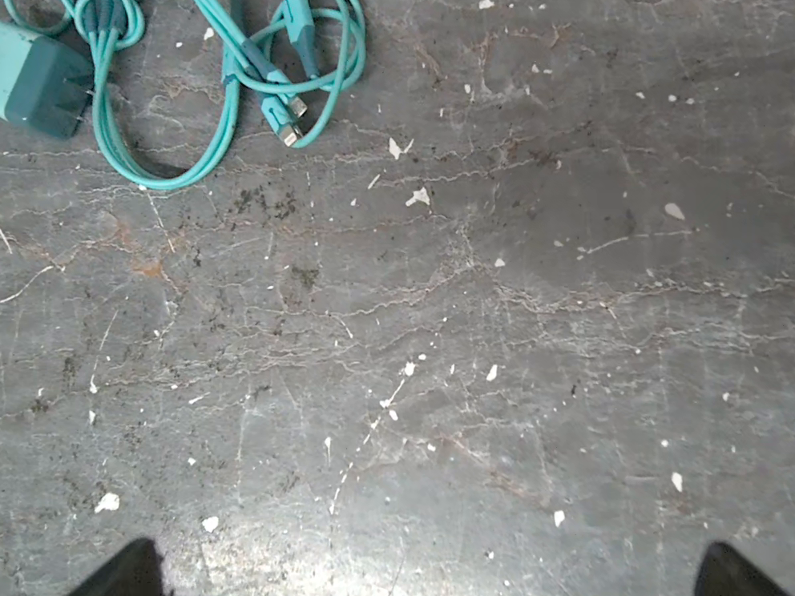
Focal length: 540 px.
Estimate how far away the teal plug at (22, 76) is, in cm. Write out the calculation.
Physical size ≈ 4.1 cm
Edge pixels: (6, 121), (39, 33)
Size in pixels = √((39 − 6)² + (121 − 33)²) = 94 px
Distance from the camera = focal length × physical size ÷ size in pixels = 540 × 4.1 ÷ 94 = 23.6 cm
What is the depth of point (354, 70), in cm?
24.4
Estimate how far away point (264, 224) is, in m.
0.255
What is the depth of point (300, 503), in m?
0.241
